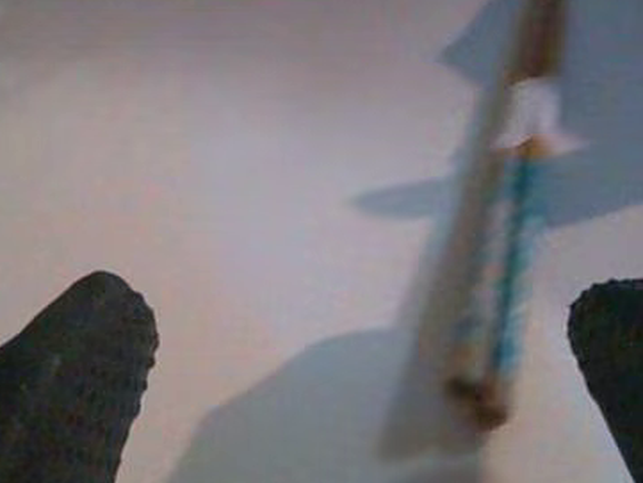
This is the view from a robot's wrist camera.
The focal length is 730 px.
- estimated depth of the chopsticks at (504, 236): 16.5 cm.
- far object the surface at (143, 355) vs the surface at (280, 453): The surface at (280, 453).
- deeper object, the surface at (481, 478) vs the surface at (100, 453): The surface at (481, 478).
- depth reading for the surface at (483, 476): 12.6 cm.
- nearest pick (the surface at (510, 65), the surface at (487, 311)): The surface at (487, 311).
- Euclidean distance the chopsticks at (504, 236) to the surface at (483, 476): 5.9 cm.
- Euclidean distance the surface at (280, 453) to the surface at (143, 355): 4.2 cm.
